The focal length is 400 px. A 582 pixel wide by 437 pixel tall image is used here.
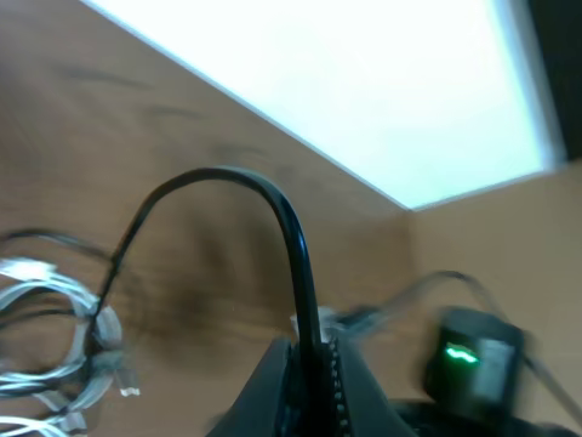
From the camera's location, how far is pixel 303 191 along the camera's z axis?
0.690 m

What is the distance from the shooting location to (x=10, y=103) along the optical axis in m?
0.350

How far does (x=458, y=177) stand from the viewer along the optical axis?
0.896m

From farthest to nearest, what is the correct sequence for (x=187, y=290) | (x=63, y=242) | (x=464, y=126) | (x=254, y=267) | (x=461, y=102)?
(x=464, y=126) → (x=461, y=102) → (x=254, y=267) → (x=187, y=290) → (x=63, y=242)

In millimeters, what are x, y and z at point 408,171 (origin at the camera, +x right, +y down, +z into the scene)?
(259, -103, 859)

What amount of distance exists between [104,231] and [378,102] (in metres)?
0.446

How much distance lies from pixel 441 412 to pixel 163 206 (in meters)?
0.341

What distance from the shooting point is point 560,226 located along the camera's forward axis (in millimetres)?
816

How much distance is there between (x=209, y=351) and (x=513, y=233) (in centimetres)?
75.0

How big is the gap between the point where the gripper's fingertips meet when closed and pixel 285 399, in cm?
2.3

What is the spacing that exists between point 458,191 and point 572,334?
0.398 m

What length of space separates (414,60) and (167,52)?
1.082 feet

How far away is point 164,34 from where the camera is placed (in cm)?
48.6

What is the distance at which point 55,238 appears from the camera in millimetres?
351

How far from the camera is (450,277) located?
95.2cm

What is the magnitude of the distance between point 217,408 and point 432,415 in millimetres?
255

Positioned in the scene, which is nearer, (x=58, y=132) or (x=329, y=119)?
(x=58, y=132)

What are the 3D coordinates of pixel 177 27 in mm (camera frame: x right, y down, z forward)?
(-134, -227, 475)

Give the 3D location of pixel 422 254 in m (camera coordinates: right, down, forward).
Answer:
(0.345, 0.093, 1.012)

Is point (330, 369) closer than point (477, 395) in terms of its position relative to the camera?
Yes

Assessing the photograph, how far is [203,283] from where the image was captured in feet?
1.530

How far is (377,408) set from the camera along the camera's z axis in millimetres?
62

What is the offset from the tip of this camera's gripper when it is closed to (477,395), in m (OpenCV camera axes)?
(0.120, 0.084, 0.160)

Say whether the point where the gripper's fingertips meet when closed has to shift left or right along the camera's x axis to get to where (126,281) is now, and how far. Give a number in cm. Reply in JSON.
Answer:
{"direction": "left", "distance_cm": 16.4}

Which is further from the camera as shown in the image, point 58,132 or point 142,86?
point 142,86

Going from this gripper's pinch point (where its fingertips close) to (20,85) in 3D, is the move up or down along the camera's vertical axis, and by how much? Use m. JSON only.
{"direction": "up", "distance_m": 0.151}

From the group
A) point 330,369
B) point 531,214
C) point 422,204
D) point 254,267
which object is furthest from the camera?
point 422,204
